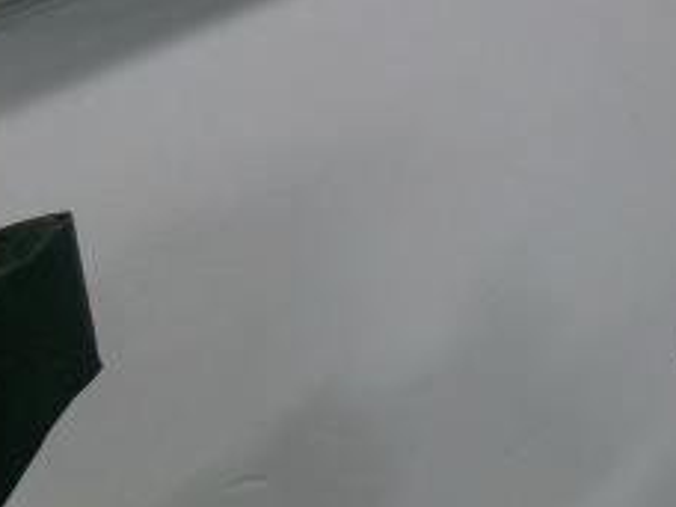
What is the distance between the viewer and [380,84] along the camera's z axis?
0.667 feet

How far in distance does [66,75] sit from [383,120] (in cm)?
10.1

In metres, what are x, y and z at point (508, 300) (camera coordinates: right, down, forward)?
(0.043, 0.012, 0.161)

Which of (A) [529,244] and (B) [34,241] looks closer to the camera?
(B) [34,241]

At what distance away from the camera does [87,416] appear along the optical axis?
0.143 meters

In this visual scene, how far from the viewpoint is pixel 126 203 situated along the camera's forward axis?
0.176m

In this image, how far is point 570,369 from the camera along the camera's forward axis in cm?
15.1

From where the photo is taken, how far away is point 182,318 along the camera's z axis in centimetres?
15.7

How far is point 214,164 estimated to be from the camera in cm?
18.4

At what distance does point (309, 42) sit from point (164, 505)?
0.149 meters

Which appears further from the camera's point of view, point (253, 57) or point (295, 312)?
point (253, 57)

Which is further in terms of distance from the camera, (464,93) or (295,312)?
(464,93)

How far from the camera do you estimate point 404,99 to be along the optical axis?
20.0 centimetres

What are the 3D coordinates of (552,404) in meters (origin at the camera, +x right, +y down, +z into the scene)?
(0.049, 0.035, 0.146)

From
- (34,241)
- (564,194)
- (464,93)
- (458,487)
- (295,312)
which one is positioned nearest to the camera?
(34,241)

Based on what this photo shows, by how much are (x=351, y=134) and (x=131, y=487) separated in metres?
0.112

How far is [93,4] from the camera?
22.3 cm

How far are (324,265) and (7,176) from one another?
9.3cm

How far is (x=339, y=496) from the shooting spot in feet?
0.439

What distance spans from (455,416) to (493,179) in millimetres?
72

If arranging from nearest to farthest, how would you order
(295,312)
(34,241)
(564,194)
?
(34,241)
(295,312)
(564,194)

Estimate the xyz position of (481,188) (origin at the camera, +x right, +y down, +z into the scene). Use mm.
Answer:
(41, -18, 181)

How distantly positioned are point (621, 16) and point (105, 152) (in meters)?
0.180
